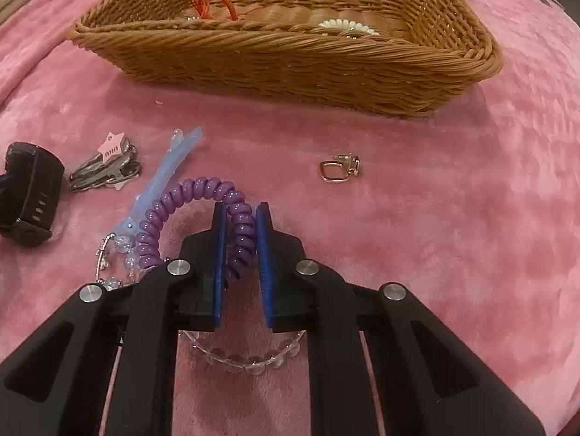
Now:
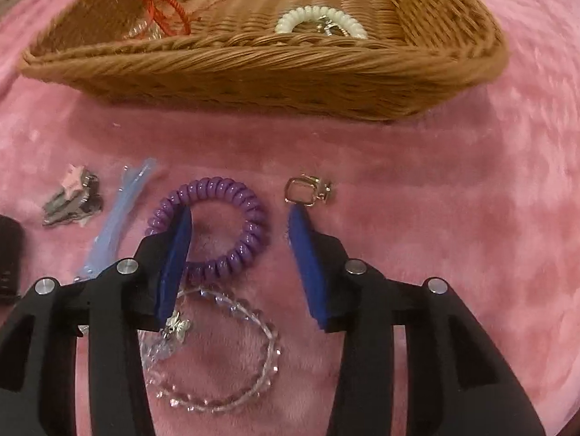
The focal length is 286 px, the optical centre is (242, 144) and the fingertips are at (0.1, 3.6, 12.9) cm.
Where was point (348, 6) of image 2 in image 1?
[370, 25]
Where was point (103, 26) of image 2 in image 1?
[146, 16]
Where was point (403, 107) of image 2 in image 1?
[419, 100]
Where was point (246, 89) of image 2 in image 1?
[289, 77]
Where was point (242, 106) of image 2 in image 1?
[279, 95]
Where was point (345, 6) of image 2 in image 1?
[367, 25]
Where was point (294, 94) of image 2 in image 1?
[330, 85]
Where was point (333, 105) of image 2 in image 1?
[360, 98]
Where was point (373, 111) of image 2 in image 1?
[394, 105]
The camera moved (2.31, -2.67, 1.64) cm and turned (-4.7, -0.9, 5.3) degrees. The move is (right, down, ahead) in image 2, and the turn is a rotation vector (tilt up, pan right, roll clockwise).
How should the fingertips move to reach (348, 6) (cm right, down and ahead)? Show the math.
In image 1: (370, 25)
Lens distortion: too large to triangulate
Depth ≈ 19.1 cm
Right of the camera ≈ 8.2 cm
Down from the camera ≈ -10.6 cm
From the fingertips = (right, down, depth) − fingertips = (8.2, -10.6, 19.1) − (0.1, 3.6, 12.9) = (8.1, -14.2, 6.2) cm
Is that point where the fingertips would close? no
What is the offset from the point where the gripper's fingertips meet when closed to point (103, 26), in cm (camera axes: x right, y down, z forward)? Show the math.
In image 1: (146, 16)
Lens distortion: too large to triangulate
Depth ≈ 21.5 cm
Right of the camera ≈ -12.2 cm
Down from the camera ≈ -10.4 cm
From the fingertips = (right, down, depth) − fingertips = (-12.2, -10.4, 21.5) − (0.1, 3.6, 12.9) = (-12.3, -14.0, 8.6) cm
Is that point where the fingertips would close? no
